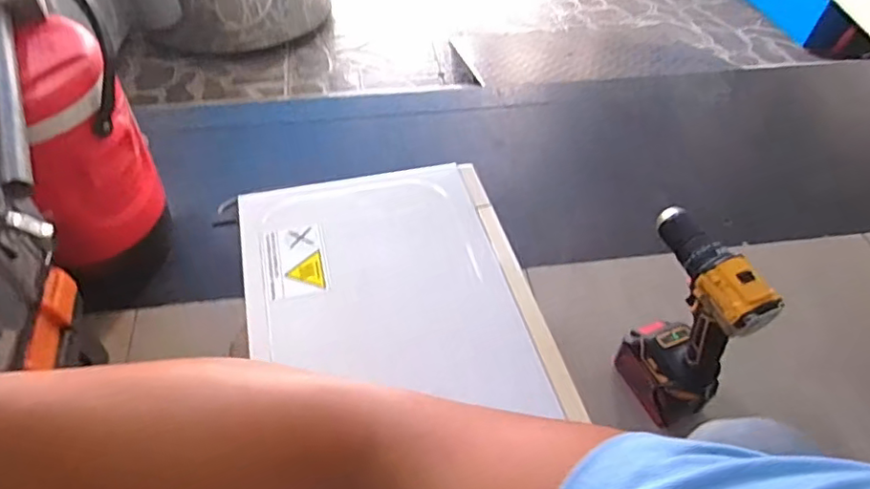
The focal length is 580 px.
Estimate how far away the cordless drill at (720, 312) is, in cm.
70.4
